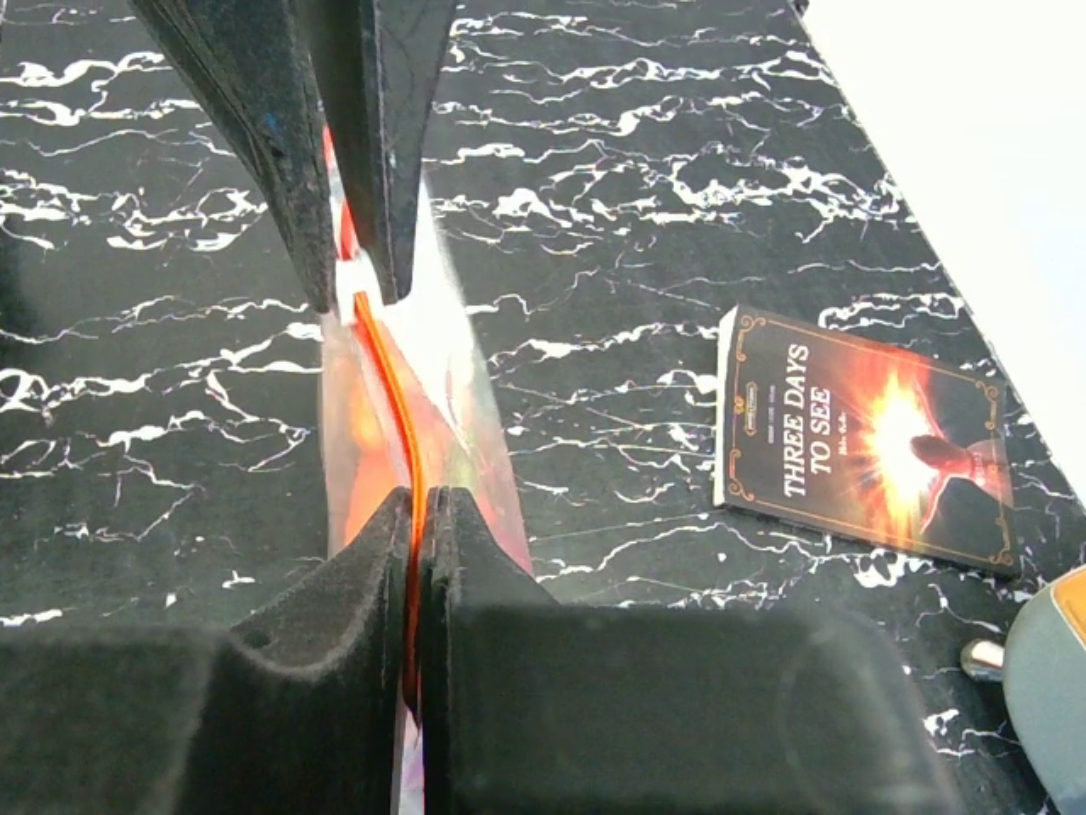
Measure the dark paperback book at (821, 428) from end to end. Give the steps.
Real size ≈ 21.0 cm
Opposite edges: (718, 402), (1008, 476)
Size in the image = √((1008 − 718)² + (476 − 402)²) = 299 px
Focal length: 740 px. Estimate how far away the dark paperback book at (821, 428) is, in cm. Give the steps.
Distance from the camera = focal length × real size ÷ size in the image = 740 × 21.0 ÷ 299 = 52.0 cm
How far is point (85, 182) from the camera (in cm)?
48.5
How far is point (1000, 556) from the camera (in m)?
0.471
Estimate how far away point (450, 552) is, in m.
0.103
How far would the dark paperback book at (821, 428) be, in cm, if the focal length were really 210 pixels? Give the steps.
Distance from the camera = focal length × real size ÷ size in the image = 210 × 21.0 ÷ 299 = 14.7 cm
